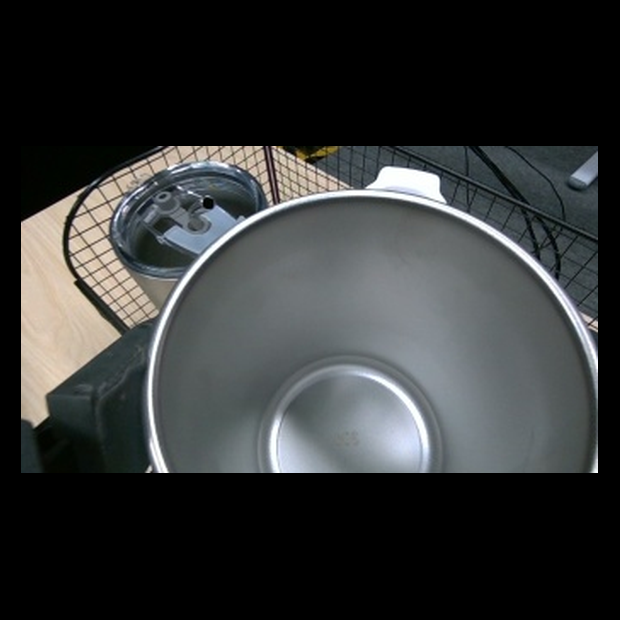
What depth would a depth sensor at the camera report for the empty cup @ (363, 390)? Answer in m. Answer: 0.106m
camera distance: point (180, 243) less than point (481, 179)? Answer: yes
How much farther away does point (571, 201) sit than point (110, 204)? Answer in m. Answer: 0.822m
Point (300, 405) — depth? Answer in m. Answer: 0.106m
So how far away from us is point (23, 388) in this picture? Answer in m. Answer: 0.347m
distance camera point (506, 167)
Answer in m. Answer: 1.415m
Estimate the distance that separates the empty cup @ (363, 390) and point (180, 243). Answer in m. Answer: 0.137m
